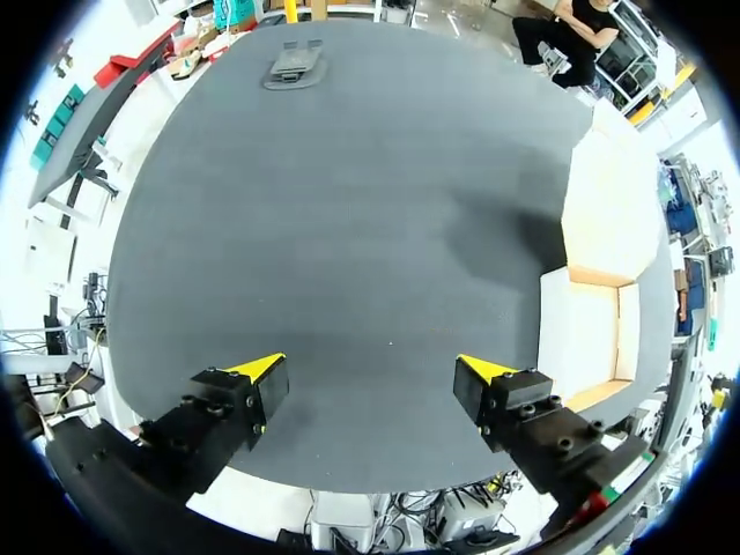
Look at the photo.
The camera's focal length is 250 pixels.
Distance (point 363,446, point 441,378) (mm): 90
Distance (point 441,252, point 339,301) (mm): 95
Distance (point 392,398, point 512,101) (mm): 426
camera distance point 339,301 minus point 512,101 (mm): -69
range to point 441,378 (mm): 186
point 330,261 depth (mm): 197
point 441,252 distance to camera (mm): 205
